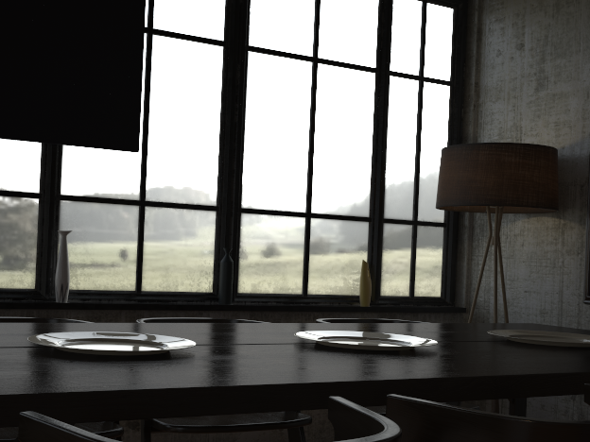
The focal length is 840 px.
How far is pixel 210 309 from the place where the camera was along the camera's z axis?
16.5ft

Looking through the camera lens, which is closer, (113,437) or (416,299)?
(113,437)

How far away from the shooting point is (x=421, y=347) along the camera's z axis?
3.15 m

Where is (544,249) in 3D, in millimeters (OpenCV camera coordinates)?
(1637, 194, 5688)

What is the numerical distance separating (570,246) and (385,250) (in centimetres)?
121

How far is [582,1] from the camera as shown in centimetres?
557

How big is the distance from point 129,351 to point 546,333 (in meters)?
2.19

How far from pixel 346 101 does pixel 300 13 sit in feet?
2.18

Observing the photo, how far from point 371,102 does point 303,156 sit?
0.68 m

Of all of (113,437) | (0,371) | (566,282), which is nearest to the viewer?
(0,371)

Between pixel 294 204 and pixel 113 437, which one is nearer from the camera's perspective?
pixel 113 437

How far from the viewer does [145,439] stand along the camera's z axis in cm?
347

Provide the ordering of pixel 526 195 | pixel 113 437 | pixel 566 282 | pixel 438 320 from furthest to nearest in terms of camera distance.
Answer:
pixel 438 320 → pixel 566 282 → pixel 526 195 → pixel 113 437

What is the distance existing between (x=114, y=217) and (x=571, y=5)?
3.24 meters

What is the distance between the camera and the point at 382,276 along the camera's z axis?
19.5ft

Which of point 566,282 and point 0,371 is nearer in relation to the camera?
point 0,371

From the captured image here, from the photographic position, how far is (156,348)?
8.70 feet

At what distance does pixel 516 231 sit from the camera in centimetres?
590

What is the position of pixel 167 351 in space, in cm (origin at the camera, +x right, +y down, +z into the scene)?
(-40, 41, 258)

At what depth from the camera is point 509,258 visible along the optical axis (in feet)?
19.5

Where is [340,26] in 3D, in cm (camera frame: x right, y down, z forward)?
(30, -131, 577)

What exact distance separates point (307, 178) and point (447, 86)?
141 cm

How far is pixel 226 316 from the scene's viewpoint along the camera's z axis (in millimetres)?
5155
